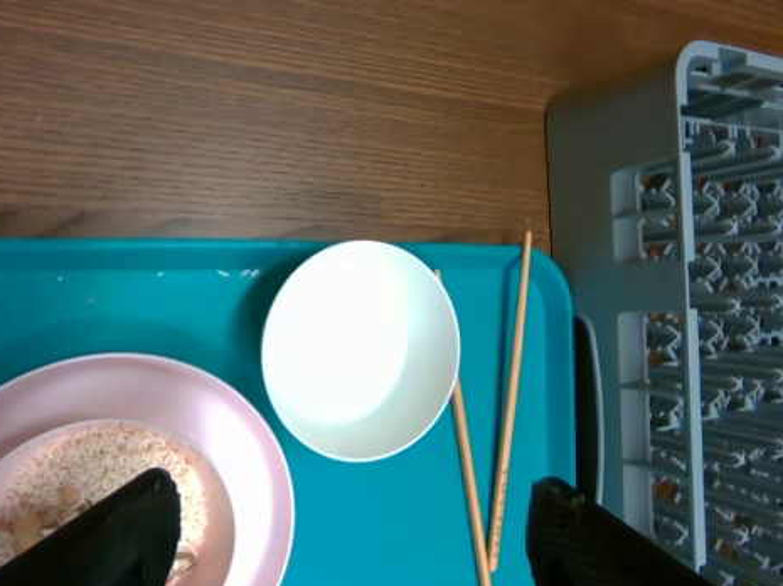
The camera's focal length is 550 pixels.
Would a 24 cm advance of the TCP along its approach vector fall short of the small pink bowl seen at column 206, row 581? Format: JSON -> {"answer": false}
Would a 29 cm advance of the TCP along its approach vector fall short of the pale pink plate seen at column 111, row 386? Format: JSON -> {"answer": false}
The pale pink plate seen at column 111, row 386, left of the hand or right of it? Format: JSON -> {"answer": "left"}
